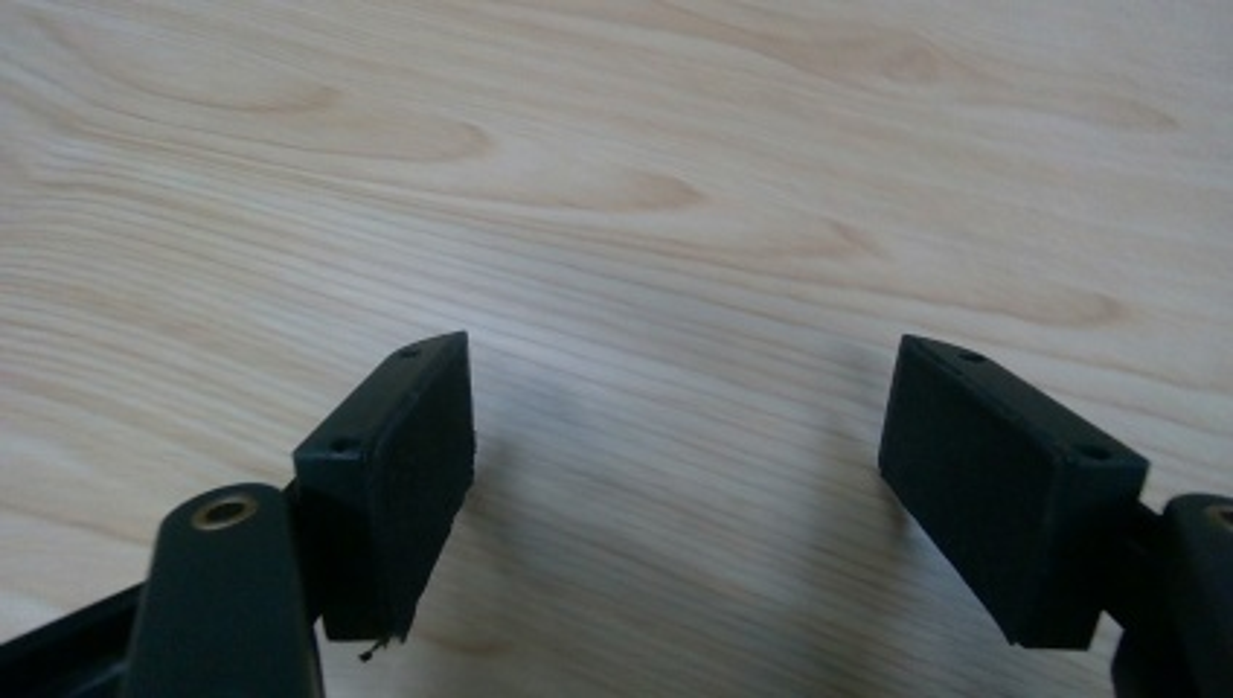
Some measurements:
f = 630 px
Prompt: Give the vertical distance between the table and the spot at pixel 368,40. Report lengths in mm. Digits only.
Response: 0

